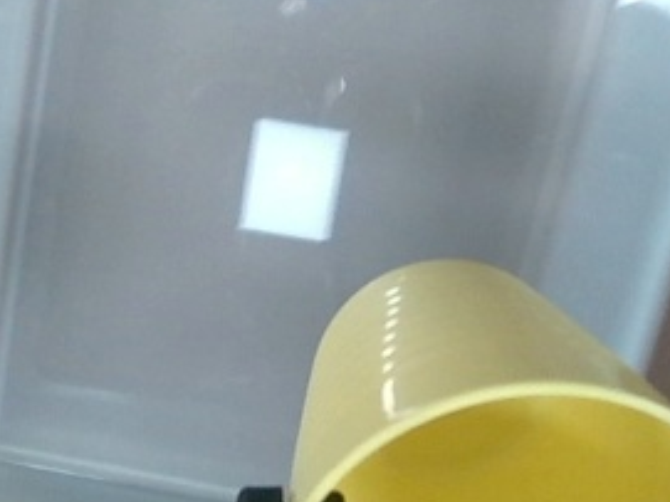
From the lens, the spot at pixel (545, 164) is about 15 inches away.
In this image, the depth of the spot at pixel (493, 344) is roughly 6 inches.
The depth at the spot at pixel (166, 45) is 15 inches.
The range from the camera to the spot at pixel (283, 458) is 17 inches.
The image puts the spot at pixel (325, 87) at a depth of 15 inches.
